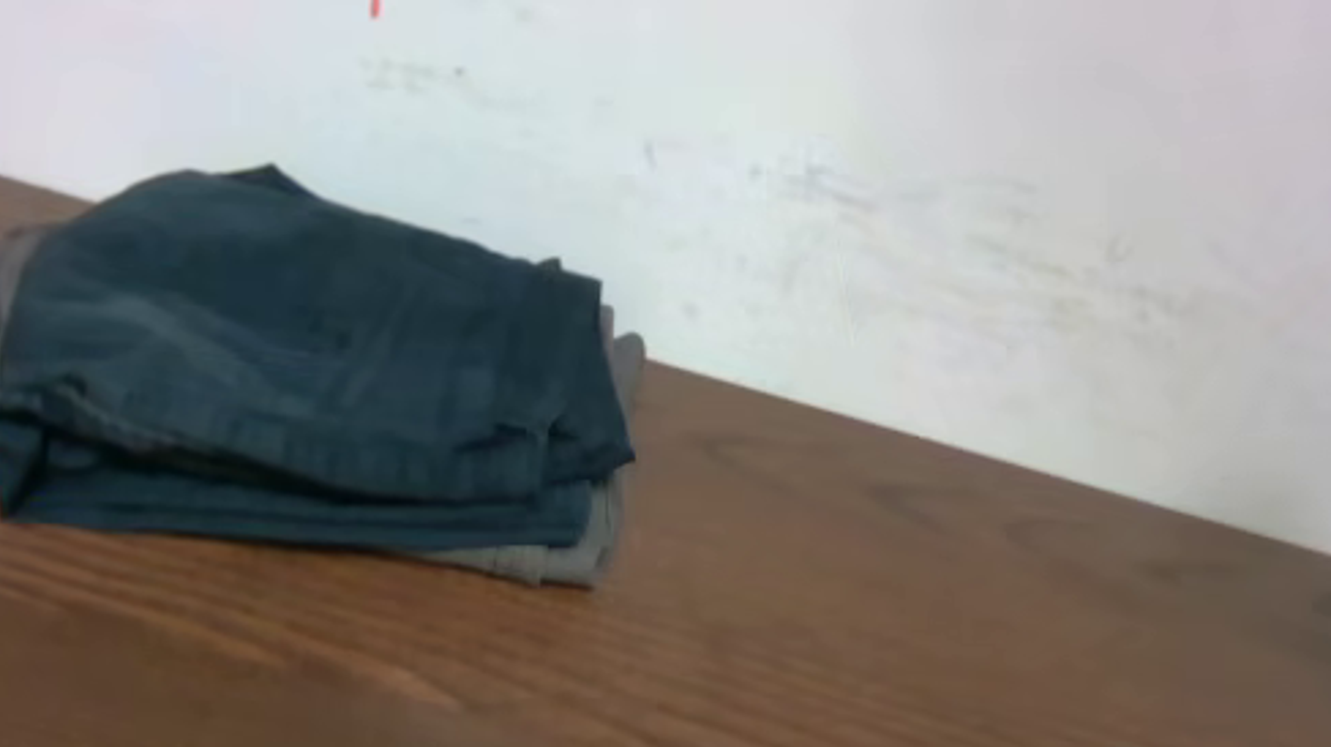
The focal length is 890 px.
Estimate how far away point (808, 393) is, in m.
0.615
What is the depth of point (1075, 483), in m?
0.643
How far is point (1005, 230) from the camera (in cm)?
55.5
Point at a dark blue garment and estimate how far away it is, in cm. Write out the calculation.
Pixel: (290, 372)
Endpoints: (4, 335), (610, 380)
Span in the image = sqrt((610 - 4)^2 + (380 - 335)^2) = 608 px
Actual span ≈ 25.6 cm
Distance from the camera = focal length * actual span / span in the image = 890 * 25.6 / 608 = 37.5 cm
